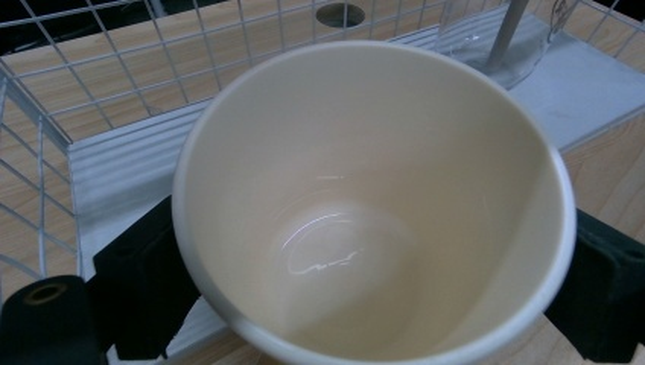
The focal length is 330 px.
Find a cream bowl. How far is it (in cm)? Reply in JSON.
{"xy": [374, 209], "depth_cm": 13.8}
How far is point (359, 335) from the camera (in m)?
0.109
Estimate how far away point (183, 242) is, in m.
0.061
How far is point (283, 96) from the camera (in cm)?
9.4
